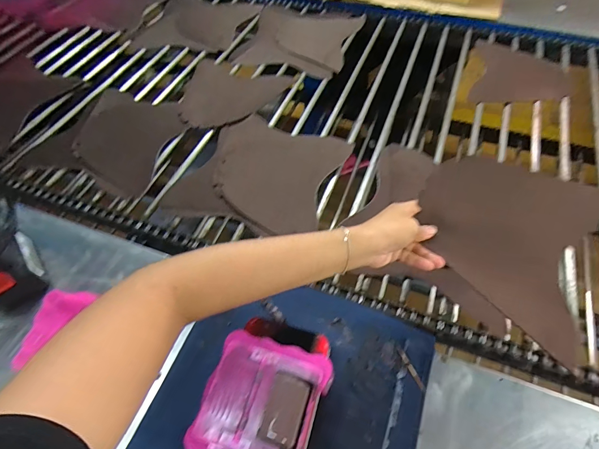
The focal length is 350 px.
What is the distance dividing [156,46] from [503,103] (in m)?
0.879

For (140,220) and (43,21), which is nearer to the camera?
(140,220)

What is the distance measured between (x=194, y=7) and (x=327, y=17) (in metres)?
0.402

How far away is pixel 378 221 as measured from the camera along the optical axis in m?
0.387

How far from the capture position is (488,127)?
0.708 metres

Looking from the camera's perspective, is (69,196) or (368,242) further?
(69,196)

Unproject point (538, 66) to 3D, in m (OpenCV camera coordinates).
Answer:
(0.565, -0.373, 0.810)

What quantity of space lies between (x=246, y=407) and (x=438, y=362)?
0.265 metres

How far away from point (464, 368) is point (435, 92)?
1.964 ft

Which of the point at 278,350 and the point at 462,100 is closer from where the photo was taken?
the point at 278,350

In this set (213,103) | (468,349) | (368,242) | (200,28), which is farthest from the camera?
(200,28)

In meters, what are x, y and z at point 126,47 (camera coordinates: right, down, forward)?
(-0.471, -0.482, 0.960)

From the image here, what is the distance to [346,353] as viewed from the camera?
447mm

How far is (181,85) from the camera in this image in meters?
0.850

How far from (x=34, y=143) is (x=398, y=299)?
0.797 meters

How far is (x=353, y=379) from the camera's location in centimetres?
43.1

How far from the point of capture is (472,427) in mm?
403

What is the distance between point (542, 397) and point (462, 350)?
0.098 meters

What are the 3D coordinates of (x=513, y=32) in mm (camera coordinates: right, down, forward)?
(551, -492, 881)

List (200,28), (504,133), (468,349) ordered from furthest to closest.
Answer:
(200,28)
(504,133)
(468,349)

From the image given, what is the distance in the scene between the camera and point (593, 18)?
884mm

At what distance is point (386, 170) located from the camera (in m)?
0.649

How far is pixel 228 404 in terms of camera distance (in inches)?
12.27
